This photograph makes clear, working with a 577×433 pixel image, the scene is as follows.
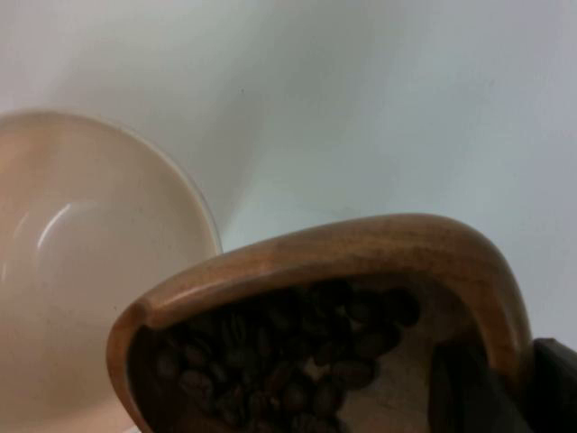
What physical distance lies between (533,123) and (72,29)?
0.273 metres

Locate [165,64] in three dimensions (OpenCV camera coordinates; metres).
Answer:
(-0.072, -0.099, 0.327)

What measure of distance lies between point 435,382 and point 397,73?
9.33 inches

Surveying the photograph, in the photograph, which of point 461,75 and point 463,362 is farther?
point 461,75

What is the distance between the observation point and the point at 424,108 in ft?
1.035

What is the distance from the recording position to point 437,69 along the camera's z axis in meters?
0.314

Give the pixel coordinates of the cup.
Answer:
(315, 271)

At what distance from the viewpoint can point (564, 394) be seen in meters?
0.103

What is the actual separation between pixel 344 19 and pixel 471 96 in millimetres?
85

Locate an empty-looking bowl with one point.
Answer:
(82,271)

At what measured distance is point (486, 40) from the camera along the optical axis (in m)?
0.312

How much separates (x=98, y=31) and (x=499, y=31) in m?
0.231

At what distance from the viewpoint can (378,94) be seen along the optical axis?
1.042 feet

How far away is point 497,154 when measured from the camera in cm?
31.2

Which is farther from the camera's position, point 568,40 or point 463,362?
point 568,40

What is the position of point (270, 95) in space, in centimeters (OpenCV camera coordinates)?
(-1.0, -8.0, 32.3)

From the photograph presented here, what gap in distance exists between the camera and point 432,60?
31.4cm

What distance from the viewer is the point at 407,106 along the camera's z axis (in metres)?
0.316

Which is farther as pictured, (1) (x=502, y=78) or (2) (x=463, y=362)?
(1) (x=502, y=78)
